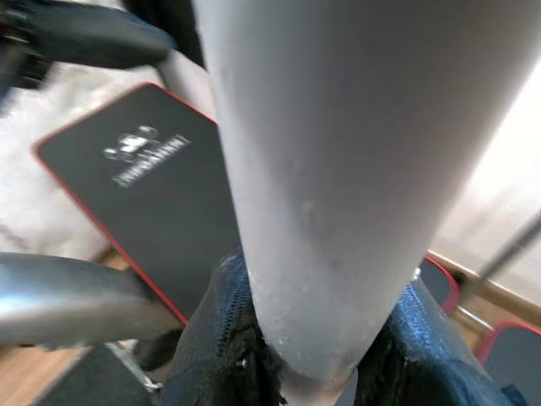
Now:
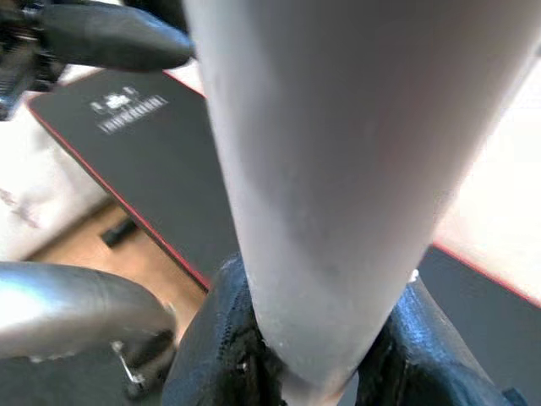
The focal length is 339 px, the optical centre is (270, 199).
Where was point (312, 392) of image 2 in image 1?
moved
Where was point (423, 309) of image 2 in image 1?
on the gripper
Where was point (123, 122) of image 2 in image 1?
[140, 169]
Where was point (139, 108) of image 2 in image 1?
[157, 152]
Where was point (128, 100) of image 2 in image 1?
[144, 141]
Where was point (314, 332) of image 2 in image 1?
moved
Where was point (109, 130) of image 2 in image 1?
[124, 181]
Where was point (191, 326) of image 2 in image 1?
on the gripper
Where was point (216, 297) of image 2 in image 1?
on the gripper
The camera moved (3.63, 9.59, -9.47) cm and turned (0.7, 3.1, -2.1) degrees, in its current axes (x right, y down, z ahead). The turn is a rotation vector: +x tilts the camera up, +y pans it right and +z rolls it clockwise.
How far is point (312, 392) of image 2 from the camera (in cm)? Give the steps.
In image 1: it moved, so can't triangulate
Depth: about 7.0 cm
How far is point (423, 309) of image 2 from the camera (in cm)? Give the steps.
In image 1: it moves with the camera, so can't triangulate
Depth: about 6.4 cm
